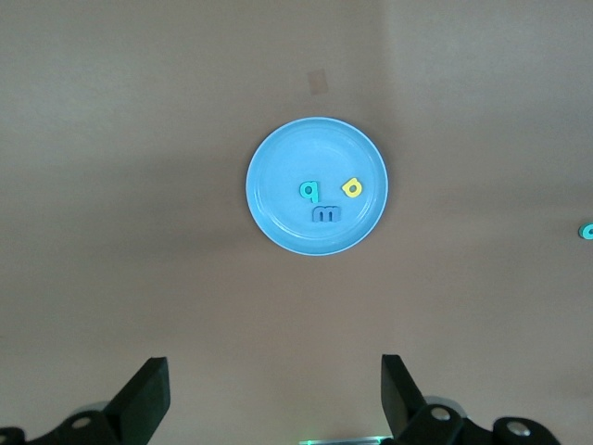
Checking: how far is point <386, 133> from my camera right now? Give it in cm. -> 49.9 centimetres
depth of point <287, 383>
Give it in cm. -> 64.4 centimetres
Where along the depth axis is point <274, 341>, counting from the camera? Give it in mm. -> 614 millimetres
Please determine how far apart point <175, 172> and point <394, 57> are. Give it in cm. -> 34.1 centimetres
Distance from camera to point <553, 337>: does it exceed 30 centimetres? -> yes
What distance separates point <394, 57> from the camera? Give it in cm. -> 46.8 centimetres
